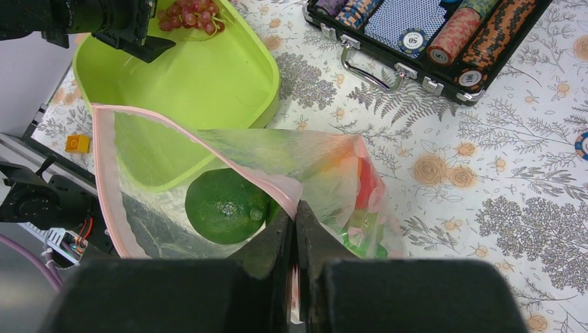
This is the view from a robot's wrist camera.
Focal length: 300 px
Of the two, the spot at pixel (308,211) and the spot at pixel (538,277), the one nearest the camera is the spot at pixel (308,211).
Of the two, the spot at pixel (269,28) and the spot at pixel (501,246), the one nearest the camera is the spot at pixel (501,246).
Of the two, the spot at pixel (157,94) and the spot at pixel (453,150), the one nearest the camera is the spot at pixel (453,150).
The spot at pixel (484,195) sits 0.388 meters from the camera.
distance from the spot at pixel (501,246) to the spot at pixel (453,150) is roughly 0.135 meters
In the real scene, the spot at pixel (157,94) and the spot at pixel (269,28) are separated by 0.239 meters, point to point.
